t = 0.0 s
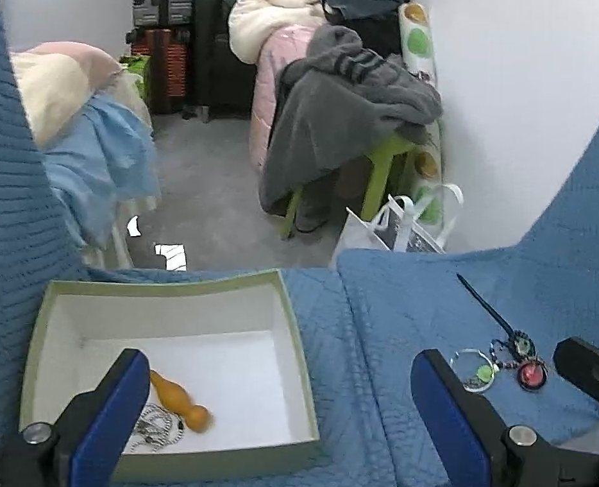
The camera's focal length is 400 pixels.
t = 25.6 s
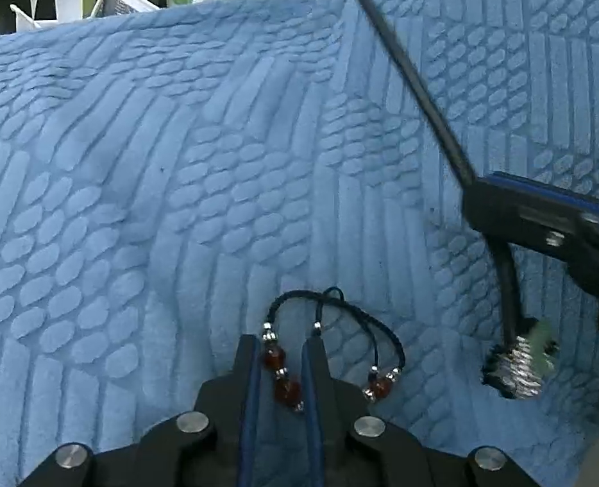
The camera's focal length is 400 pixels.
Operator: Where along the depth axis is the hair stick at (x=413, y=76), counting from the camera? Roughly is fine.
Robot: About 8 inches
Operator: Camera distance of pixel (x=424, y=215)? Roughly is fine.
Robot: About 8 inches
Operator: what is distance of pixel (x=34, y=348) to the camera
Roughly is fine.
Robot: About 4 inches
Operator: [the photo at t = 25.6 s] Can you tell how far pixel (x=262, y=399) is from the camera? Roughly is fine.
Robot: About 5 inches
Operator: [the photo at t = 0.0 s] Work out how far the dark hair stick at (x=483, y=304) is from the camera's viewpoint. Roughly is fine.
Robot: About 22 inches
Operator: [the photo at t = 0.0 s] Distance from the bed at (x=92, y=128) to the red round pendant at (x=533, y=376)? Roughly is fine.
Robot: About 30 inches
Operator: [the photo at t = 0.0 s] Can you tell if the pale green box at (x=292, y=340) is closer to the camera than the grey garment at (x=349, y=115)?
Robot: Yes
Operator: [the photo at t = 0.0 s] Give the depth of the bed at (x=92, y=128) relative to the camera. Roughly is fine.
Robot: About 22 inches
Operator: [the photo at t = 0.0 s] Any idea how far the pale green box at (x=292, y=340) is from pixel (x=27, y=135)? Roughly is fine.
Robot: About 13 inches
